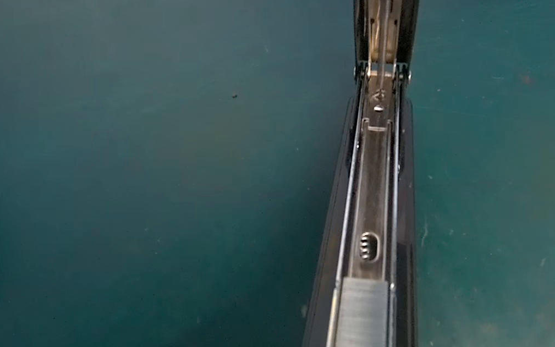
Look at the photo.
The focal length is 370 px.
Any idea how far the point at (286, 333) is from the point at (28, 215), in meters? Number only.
0.110
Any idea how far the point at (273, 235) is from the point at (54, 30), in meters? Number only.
0.152
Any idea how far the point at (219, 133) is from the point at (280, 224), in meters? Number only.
0.050
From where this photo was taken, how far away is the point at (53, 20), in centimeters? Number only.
21.2
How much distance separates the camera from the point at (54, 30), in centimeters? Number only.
20.9
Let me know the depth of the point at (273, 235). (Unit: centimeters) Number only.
15.5
